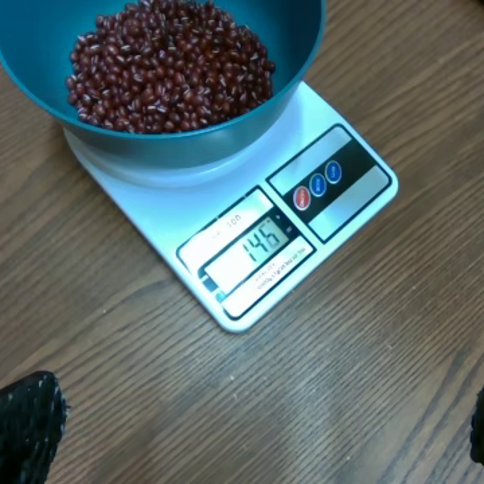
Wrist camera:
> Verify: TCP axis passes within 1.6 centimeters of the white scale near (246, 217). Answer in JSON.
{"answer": false}
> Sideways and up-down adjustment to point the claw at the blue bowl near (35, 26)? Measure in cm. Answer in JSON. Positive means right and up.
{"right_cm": -13.5, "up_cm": 7.5}
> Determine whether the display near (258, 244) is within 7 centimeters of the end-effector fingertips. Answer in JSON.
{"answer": false}
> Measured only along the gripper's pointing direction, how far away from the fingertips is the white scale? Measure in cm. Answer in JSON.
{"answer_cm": 18.0}
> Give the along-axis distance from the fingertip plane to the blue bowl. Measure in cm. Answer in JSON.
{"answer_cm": 19.8}
